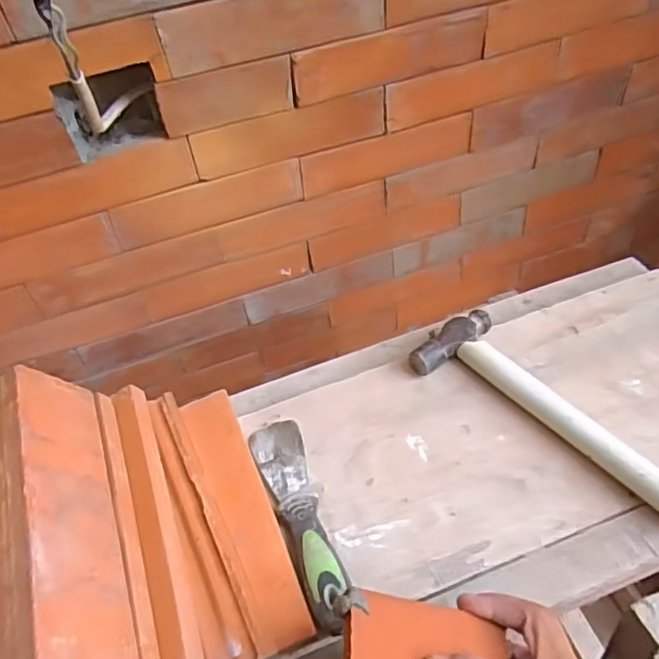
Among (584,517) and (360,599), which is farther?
(584,517)

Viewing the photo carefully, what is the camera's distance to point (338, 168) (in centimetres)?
73.2

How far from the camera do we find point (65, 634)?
311 mm

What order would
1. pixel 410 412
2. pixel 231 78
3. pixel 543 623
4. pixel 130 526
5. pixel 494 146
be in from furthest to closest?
pixel 494 146 > pixel 231 78 > pixel 410 412 > pixel 130 526 > pixel 543 623

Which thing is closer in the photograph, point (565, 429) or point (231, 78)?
point (565, 429)

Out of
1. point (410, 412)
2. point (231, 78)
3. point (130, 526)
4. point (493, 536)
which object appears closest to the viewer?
point (130, 526)

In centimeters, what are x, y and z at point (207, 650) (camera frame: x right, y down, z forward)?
(-8.0, 21.0, 38.3)

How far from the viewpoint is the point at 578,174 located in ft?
2.899

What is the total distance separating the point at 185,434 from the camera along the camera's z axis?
0.499 metres

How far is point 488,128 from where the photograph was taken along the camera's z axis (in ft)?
2.510

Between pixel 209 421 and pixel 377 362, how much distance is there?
0.175m

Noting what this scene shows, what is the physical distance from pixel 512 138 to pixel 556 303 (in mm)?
291

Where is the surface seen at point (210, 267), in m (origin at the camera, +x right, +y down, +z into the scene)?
(-0.158, -0.083, 0.779)

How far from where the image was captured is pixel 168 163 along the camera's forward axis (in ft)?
2.136

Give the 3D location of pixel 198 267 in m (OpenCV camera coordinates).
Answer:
(-0.172, -0.082, 0.771)

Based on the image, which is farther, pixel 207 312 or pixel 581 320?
pixel 207 312

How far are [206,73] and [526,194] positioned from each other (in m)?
0.508

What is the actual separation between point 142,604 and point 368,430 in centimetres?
23.2

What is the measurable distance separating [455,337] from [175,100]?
0.374m

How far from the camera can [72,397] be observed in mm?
434

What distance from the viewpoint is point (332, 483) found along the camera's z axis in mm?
494

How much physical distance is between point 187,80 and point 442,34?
28.5 centimetres

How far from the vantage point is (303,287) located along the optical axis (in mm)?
865
